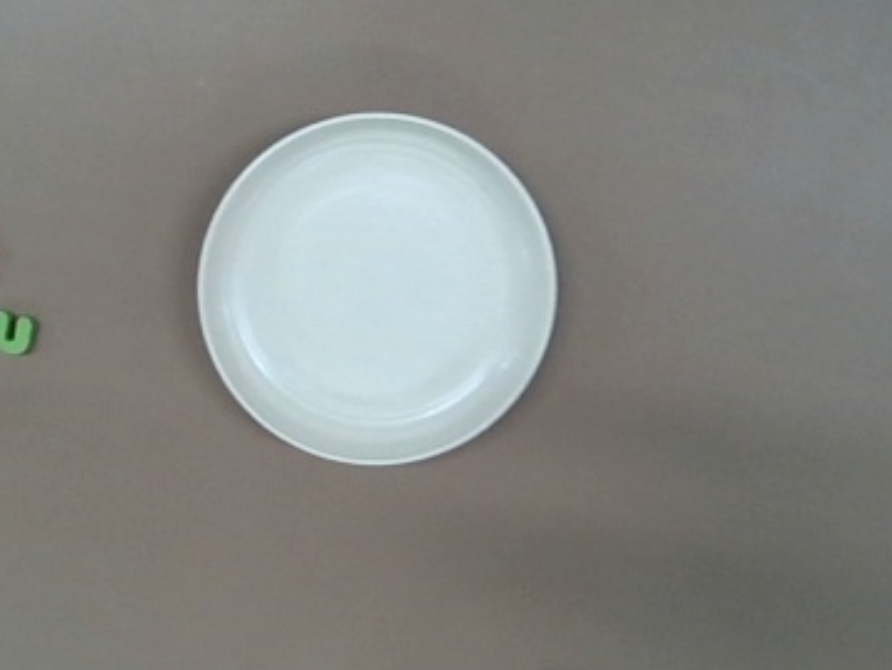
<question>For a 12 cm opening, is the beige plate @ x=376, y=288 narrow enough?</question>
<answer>nope</answer>
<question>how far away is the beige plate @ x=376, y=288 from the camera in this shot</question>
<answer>about 21.7 in</answer>
